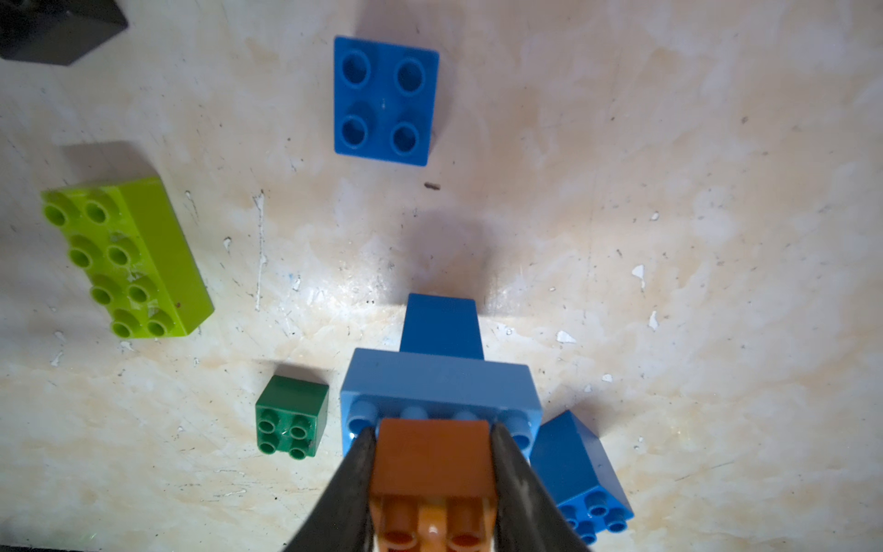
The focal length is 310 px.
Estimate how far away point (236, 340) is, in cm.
16.4
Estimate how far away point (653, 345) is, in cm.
15.4
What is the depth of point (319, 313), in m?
0.155
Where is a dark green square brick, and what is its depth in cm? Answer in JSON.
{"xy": [292, 403], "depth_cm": 16.0}
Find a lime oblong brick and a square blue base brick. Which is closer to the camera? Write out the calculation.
Lime oblong brick: at (117, 225), depth ~ 11.8 cm
Square blue base brick: at (384, 75), depth ~ 9.5 cm
Depths: 9.5 < 11.8
Closer to the camera: square blue base brick
